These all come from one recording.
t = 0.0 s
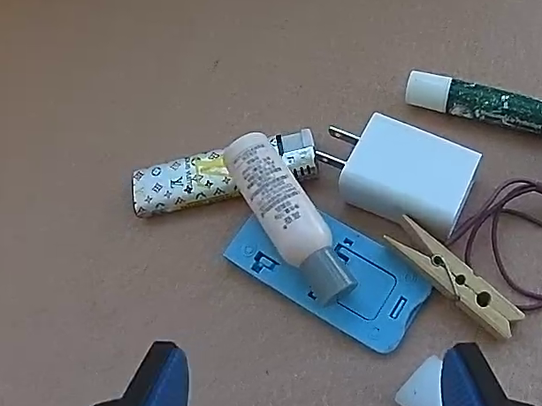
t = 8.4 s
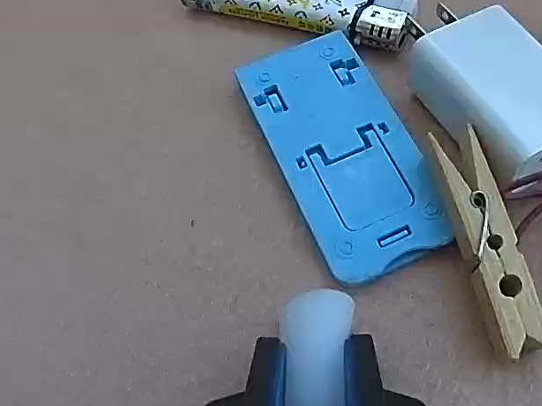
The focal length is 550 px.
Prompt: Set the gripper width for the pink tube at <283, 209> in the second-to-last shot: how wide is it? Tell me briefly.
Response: 0.020m wide.

